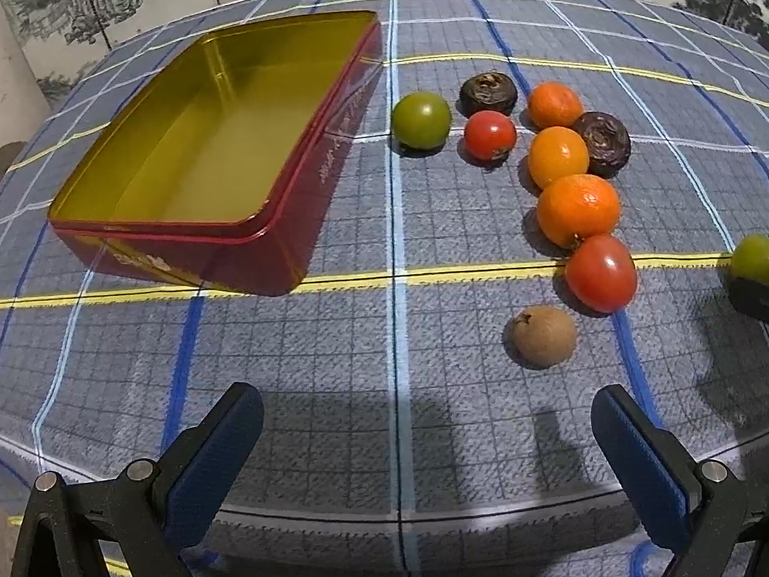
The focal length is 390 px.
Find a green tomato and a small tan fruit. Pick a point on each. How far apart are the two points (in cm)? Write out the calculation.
Green tomato: pixel (422, 118), depth ≈ 20.7 cm
Small tan fruit: pixel (543, 333), depth ≈ 14.1 cm
Offset across the image ≈ 11.8 cm
Depth offset = 20.7 - 14.1 = 6.6 cm
Straight-line distance = √(offset across the image² + depth offset²) = √(11.8² + 6.6²) = 13.5 cm
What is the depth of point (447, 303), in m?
0.17
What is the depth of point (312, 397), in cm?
15.0
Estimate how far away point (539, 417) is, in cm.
14.1
